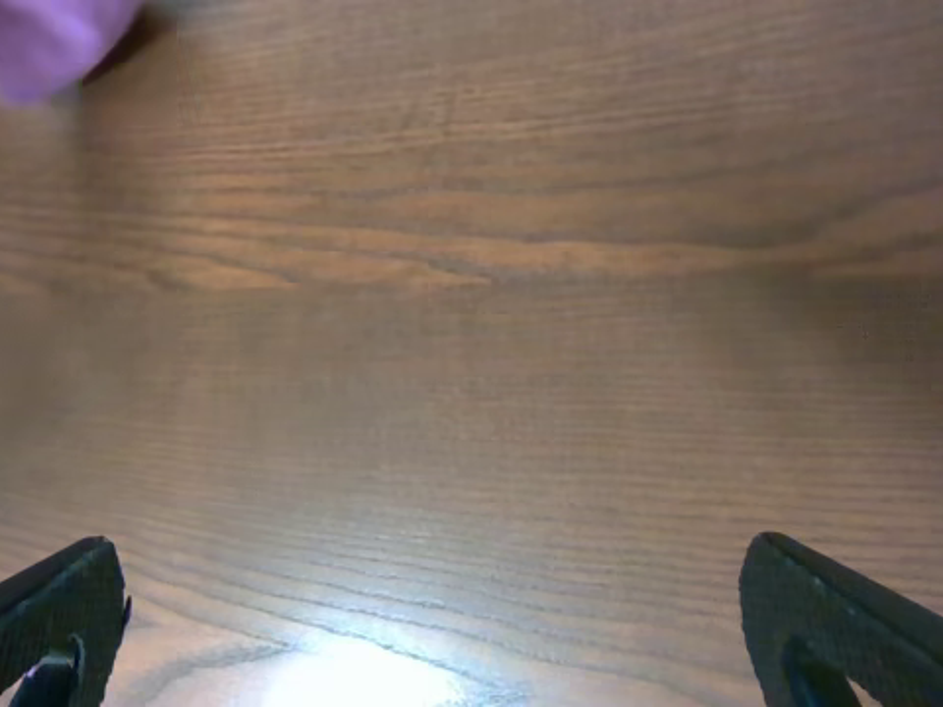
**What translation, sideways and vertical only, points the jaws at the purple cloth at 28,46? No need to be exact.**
0.24 m to the left and 0.08 m up to line up with the purple cloth at 28,46.

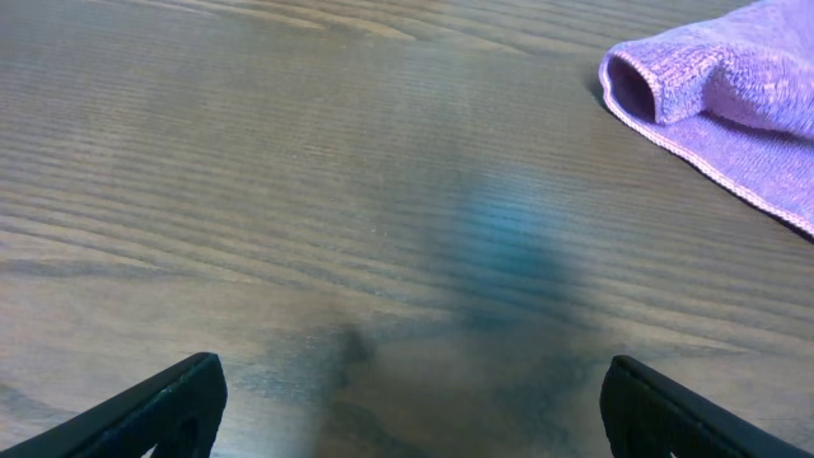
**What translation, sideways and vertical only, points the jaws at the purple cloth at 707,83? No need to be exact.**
0.16 m to the right and 0.05 m up to line up with the purple cloth.

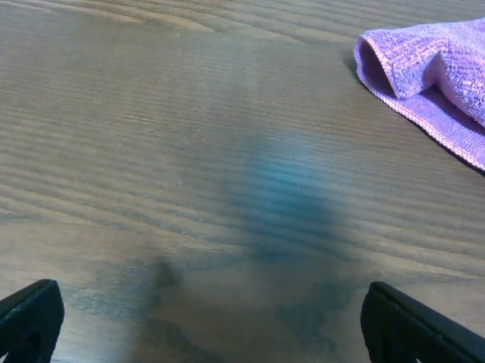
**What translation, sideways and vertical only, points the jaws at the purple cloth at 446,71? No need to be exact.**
0.16 m to the right and 0.04 m up to line up with the purple cloth.

